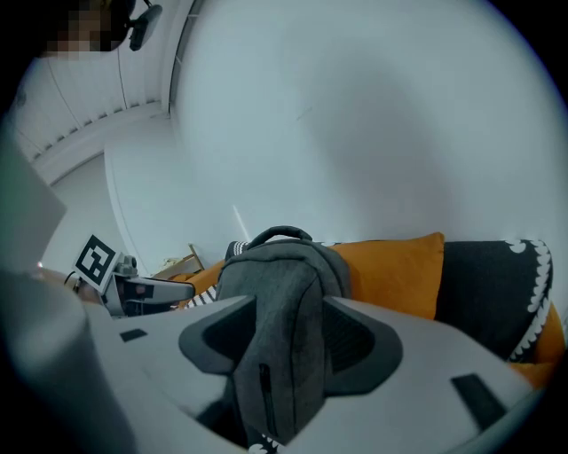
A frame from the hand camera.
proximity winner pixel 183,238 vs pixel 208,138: pixel 208,138
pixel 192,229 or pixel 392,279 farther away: pixel 192,229
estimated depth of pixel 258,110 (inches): 15
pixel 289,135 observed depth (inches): 13
